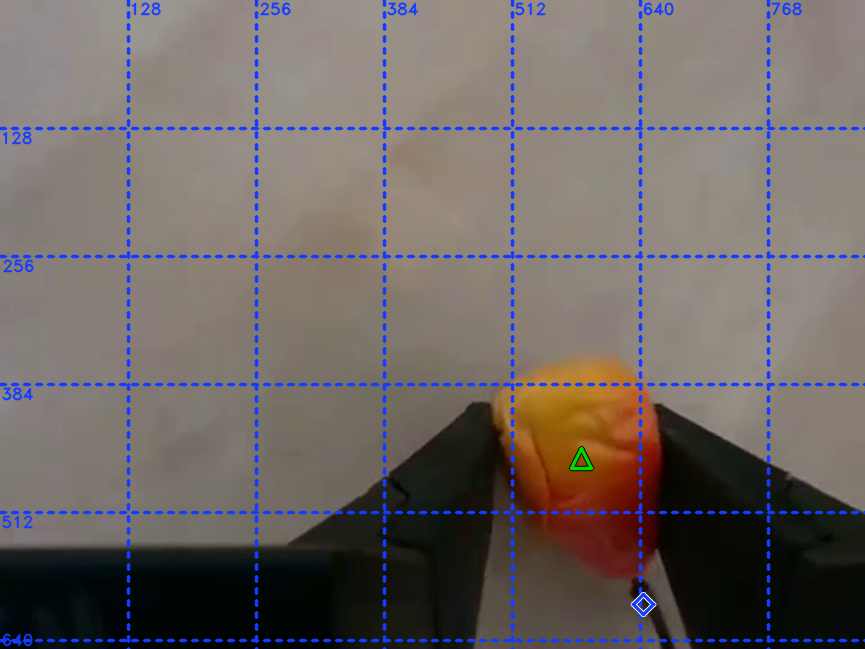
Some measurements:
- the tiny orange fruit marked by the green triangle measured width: 2.4 centimetres
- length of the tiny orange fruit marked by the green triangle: 3.7 centimetres
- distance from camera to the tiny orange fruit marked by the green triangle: 8.8 centimetres
